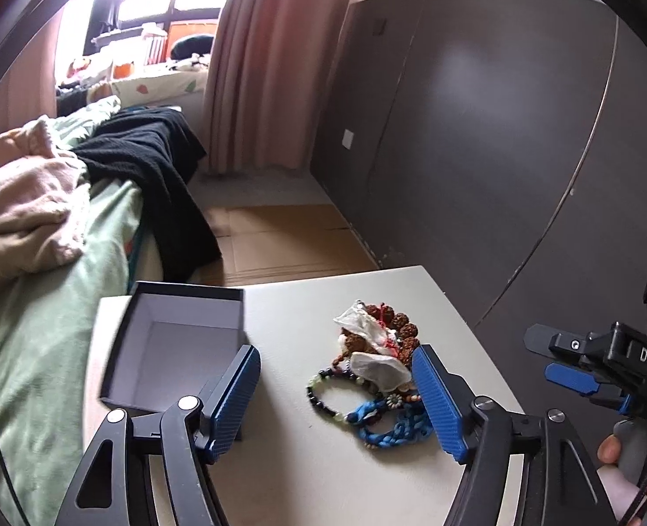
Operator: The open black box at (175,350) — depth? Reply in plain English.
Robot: About 21.8 centimeters.
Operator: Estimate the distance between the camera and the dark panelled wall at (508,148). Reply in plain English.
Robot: Looks like 51.5 centimeters.
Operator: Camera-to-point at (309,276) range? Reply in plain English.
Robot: It's roughly 98.9 centimeters from the lens.
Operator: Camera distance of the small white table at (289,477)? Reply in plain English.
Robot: I'd say 15.8 centimeters.
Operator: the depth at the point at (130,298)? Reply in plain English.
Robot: The depth is 18.5 centimeters.
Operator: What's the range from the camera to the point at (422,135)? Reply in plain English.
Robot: Around 79.2 centimeters.
